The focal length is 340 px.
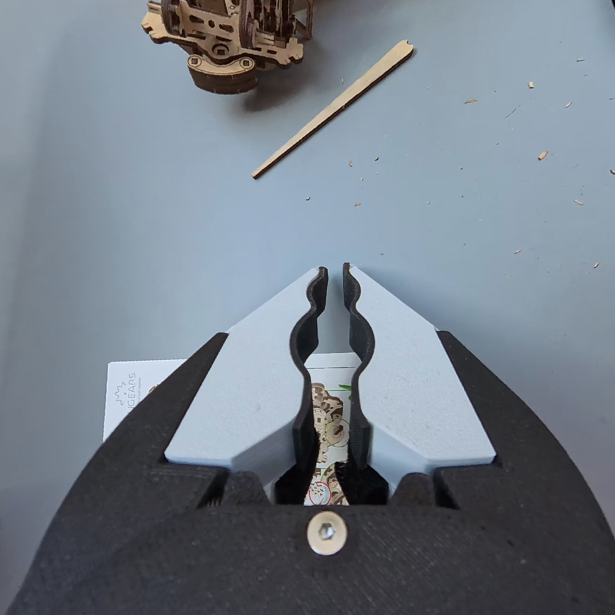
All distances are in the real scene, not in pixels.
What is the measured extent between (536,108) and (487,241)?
68mm

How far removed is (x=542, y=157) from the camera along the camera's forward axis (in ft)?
0.46

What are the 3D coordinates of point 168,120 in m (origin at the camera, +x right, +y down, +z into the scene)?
(-0.079, -0.109, 0.201)

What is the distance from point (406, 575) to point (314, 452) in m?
0.11

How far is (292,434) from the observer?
0.07m

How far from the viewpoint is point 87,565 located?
5.5 centimetres

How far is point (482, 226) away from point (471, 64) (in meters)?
0.08

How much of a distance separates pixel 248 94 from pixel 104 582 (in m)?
0.21

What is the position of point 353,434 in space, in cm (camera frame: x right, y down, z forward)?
(1.1, 2.9, 7.6)

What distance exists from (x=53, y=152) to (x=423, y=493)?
272mm

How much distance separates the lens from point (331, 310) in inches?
6.22

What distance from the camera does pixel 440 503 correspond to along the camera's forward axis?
0.197 ft

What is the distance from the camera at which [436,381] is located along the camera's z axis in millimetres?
78

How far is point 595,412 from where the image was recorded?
0.401ft

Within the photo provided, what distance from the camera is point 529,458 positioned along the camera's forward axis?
0.06m

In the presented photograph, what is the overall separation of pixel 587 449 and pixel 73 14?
382mm

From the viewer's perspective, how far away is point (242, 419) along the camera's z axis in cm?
7.4

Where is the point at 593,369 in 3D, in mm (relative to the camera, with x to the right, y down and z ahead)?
(114, 25, 124)
